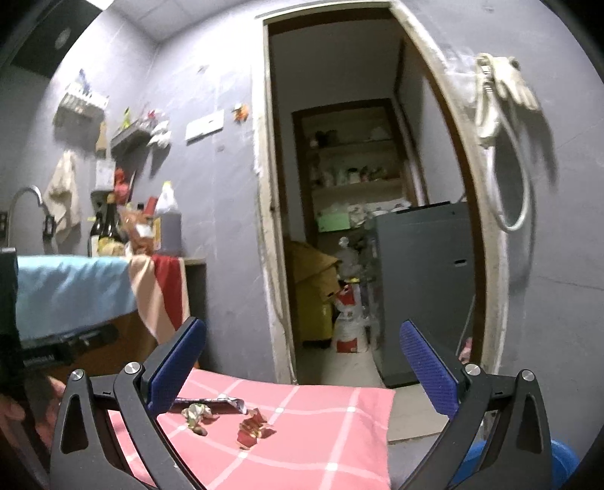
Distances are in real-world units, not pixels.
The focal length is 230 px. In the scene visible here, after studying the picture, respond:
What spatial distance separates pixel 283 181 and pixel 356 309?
1.038m

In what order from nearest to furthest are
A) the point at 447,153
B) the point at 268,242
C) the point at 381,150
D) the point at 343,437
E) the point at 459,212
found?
1. the point at 343,437
2. the point at 268,242
3. the point at 459,212
4. the point at 447,153
5. the point at 381,150

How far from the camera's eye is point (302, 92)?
1771 millimetres

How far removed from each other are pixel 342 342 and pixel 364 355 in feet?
0.599

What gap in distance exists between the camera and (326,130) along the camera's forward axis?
1.944 m

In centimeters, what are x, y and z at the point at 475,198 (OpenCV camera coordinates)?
(58.0, -17.3, 59.4)

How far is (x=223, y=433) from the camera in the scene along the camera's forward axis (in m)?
0.221

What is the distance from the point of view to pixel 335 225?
176.6cm

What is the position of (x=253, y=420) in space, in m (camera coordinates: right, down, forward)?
(-0.058, 0.213, 0.230)

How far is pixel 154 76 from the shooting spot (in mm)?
852

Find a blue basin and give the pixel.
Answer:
[563,460]

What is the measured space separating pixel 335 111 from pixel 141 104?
164.6 cm

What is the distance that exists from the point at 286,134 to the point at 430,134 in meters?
1.269

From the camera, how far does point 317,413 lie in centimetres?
25.6

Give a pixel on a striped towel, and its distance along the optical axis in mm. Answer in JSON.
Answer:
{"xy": [159, 294], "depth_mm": 496}

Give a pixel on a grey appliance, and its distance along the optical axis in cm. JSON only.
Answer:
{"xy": [422, 285], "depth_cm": 90.8}

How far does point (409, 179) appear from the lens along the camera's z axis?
5.515 feet

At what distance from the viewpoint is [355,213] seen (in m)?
1.822

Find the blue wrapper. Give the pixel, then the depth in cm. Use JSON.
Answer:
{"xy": [225, 400], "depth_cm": 27.3}

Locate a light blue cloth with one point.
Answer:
(72,290)

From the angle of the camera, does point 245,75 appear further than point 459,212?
No

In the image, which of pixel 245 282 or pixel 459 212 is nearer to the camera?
pixel 245 282
